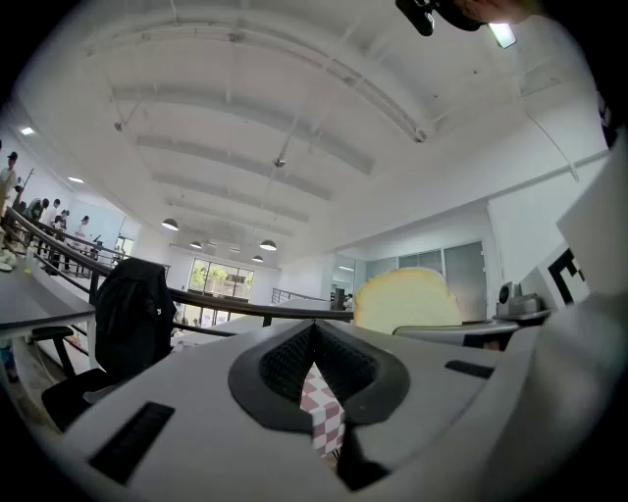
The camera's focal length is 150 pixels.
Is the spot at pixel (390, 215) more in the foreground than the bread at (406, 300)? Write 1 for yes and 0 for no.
0
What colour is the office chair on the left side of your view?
The office chair on the left is black.
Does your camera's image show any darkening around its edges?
Yes, the corners of the image are dark, as if seen through a round fisheye lens.
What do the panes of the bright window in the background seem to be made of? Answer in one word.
Glass
